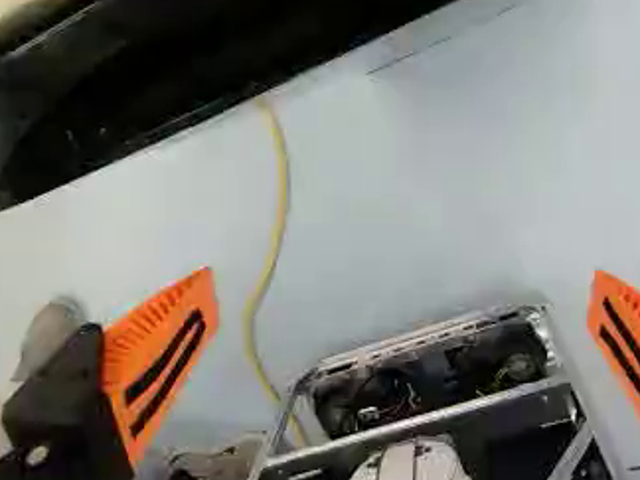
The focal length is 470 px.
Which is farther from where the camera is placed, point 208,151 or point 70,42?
point 208,151

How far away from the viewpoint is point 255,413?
1201 mm

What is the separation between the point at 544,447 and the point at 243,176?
2.316 ft

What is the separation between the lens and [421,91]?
848 mm

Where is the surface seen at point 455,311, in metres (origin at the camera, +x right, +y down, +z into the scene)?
(0.291, 0.153, 1.005)

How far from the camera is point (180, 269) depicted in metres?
1.092

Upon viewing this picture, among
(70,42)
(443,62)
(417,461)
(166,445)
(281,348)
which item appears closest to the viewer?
(70,42)

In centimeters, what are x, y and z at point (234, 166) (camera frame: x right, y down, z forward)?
(-16.8, -14.8, 97.7)

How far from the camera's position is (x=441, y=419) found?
0.735 m

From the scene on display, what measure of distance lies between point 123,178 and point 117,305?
0.294m

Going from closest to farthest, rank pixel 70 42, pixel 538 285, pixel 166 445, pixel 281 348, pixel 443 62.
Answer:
pixel 70 42 < pixel 443 62 < pixel 538 285 < pixel 281 348 < pixel 166 445

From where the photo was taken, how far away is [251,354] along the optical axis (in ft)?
3.734

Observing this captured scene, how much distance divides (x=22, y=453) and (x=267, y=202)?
881 millimetres

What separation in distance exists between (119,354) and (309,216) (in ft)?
2.776

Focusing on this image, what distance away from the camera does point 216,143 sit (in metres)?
0.969

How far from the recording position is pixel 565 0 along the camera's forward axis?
742mm

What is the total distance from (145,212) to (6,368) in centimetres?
56.3

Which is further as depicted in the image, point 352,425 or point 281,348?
point 281,348

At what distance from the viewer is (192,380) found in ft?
3.919

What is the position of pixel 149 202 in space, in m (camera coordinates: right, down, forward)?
(-0.346, -0.082, 1.045)

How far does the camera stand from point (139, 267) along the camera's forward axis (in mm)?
1109

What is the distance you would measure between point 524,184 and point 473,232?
141 millimetres

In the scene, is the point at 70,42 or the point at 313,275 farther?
the point at 313,275
